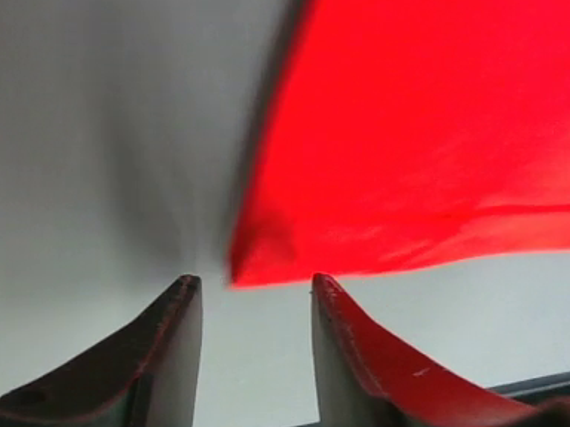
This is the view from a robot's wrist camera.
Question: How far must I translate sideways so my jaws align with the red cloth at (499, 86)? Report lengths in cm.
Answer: 6.3 cm right

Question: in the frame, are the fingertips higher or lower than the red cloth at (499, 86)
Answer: lower

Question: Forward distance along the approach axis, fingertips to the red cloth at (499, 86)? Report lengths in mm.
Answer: 41 mm

